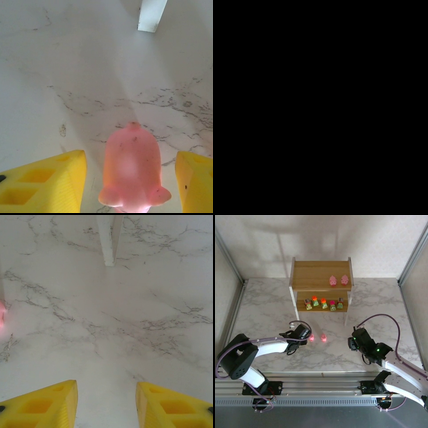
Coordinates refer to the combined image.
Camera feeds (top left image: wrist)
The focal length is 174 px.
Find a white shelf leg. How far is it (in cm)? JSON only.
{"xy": [151, 15], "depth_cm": 9.3}
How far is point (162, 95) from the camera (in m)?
0.110
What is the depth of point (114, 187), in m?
0.079
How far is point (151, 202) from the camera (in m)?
0.078
